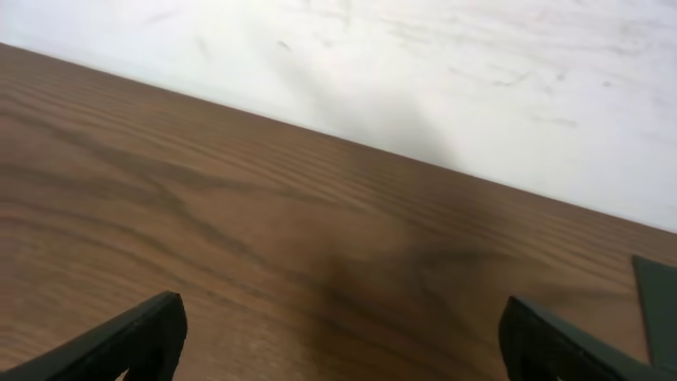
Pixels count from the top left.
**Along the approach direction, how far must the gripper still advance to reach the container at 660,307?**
That'd be 4.2 in.

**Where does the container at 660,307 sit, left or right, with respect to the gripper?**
For the container at 660,307, it's right.

